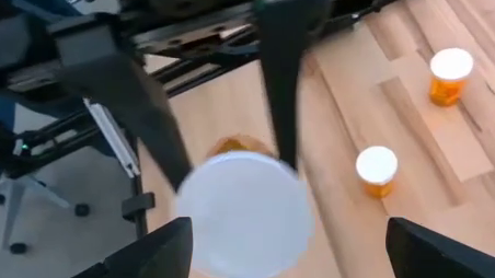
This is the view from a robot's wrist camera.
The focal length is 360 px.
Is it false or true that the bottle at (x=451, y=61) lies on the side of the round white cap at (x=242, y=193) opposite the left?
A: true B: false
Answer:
A
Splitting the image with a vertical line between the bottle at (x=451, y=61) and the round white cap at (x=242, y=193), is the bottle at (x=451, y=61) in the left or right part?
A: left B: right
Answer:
B
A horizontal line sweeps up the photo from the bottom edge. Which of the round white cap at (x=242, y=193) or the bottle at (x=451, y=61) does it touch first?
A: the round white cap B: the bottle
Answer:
A
